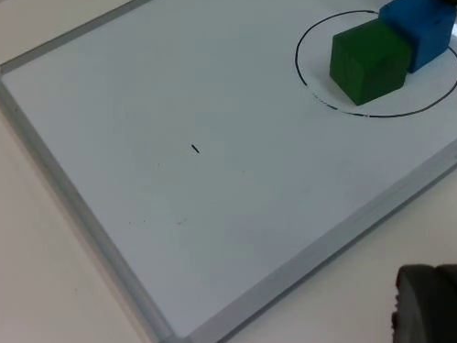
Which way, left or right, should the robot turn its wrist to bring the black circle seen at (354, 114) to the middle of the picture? Right.
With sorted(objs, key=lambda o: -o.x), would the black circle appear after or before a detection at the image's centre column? Before.
